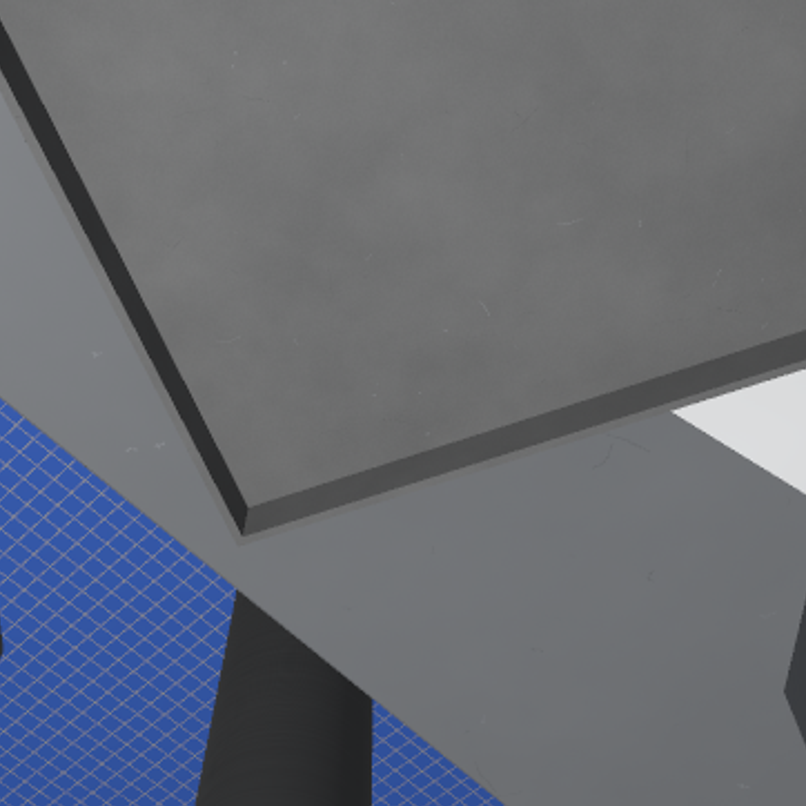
the tray seen at 457,148 side relative to gripper (left/right):
right
pixel 544,116 side relative to gripper (left/right):
right
pixel 232,5 side relative to gripper (left/right):
left
remaining stroke from the jaw tips to pixel 232,5 (cm):
25.2
Image-frame vertical shift to point the gripper at pixel 232,5:
up
tool tip to the tray seen at 457,148 along axis (cm):
25.5
pixel 544,116 forward separation from the gripper tips along the gripper's axis (cm):
25.5
